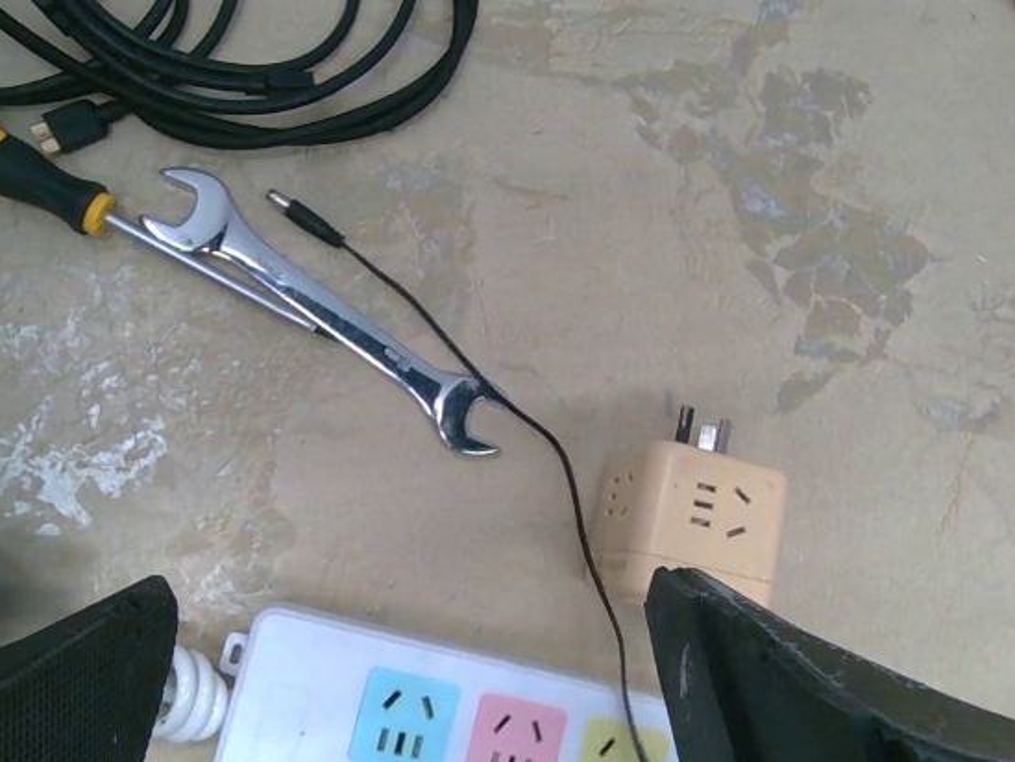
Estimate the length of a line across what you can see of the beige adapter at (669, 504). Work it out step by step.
Real span: about 7.0 cm
Opposite edges: (599, 501), (783, 509)
Apparent span = sqrt((783 - 599)^2 + (509 - 501)^2) = 184 px
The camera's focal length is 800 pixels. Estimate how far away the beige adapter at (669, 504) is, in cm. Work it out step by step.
Depth = focal length * real span / apparent span = 800 * 7.0 / 184 = 30.4 cm
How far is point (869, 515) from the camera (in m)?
0.36
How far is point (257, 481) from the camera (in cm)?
31.3
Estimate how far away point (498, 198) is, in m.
0.34
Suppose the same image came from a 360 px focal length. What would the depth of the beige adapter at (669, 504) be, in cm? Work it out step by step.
Depth = focal length * real span / apparent span = 360 * 7.0 / 184 = 13.7 cm
